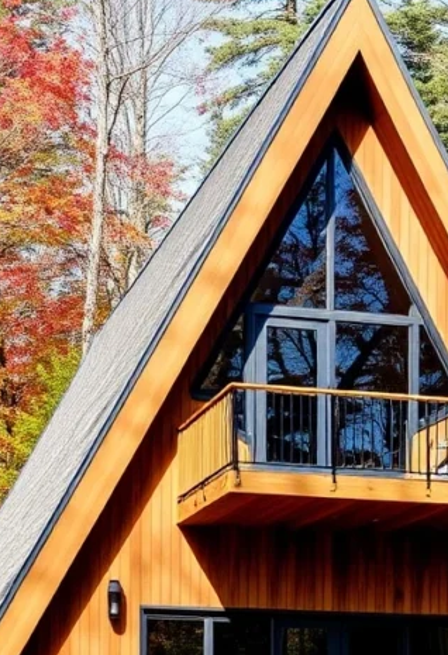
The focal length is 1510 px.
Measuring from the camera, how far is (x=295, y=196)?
66.3 ft

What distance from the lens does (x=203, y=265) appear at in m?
18.6

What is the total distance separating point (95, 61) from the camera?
124ft

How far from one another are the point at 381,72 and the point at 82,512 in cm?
695

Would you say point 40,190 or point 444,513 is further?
point 40,190

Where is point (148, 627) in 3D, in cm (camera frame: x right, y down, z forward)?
(-95, 376, 1871)

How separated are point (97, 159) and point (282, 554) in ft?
53.2

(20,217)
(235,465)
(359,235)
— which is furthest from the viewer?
(20,217)

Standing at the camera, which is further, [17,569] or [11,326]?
[11,326]

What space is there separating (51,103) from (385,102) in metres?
17.0

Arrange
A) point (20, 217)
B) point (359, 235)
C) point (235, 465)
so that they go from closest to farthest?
point (235, 465), point (359, 235), point (20, 217)

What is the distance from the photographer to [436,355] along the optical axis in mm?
20193

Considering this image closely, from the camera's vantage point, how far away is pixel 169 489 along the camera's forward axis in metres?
19.1

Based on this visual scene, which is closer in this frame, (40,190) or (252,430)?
(252,430)

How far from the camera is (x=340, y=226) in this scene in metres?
20.3

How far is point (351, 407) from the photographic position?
64.8ft

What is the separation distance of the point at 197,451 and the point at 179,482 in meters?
0.63

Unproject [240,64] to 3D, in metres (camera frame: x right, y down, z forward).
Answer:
(0.50, -8.04, 46.78)

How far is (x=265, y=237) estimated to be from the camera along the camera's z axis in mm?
19931

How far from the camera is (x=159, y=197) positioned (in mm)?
42648

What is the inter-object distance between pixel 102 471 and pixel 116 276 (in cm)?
2274

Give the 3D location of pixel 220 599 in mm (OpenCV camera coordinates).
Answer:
(-47, 3453, 18972)

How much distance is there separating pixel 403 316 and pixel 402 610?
3.92 meters
